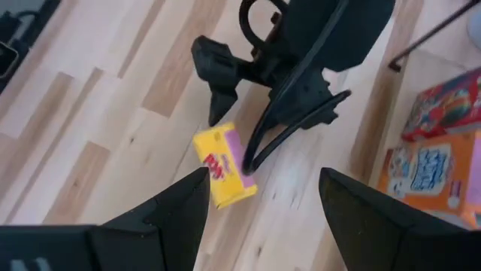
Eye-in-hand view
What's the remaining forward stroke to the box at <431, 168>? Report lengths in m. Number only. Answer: 0.109
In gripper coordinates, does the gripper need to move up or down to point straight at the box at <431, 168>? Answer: down
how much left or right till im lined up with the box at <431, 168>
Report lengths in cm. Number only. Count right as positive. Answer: 17.0
